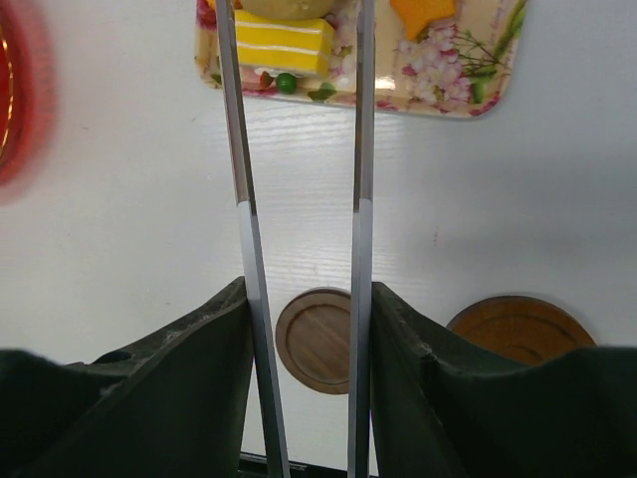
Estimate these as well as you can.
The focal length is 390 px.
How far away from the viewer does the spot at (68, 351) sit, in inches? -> around 15.7 inches
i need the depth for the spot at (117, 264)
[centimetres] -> around 35.8 centimetres
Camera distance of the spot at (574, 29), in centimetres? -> around 23.2 centimetres
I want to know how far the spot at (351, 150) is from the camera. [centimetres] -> around 28.1 centimetres
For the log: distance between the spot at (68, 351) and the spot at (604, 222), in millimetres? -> around 483 millimetres
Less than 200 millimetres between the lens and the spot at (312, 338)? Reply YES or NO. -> NO
